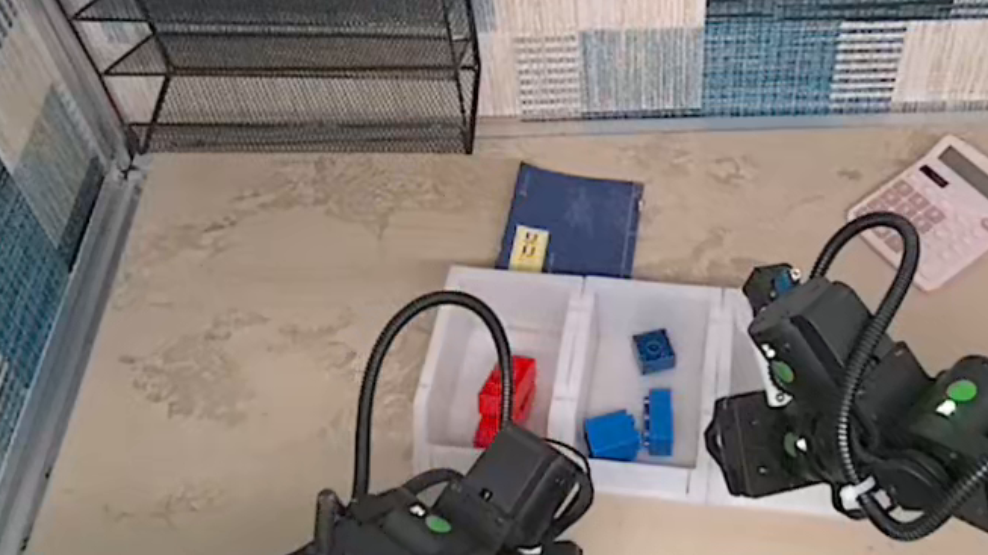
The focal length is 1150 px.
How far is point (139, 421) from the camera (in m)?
1.018
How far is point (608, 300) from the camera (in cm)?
100.3
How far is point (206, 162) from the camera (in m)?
1.217
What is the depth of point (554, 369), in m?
0.950
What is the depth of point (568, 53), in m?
1.204
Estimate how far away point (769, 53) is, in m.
1.207
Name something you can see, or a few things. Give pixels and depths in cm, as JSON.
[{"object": "blue notebook", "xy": [566, 223], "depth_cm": 113.2}]
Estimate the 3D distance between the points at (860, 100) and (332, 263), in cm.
58.7
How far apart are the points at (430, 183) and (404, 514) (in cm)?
57.8
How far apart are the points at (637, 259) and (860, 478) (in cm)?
52.6
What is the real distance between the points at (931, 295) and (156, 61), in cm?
80.3
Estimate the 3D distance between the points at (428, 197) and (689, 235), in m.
0.269
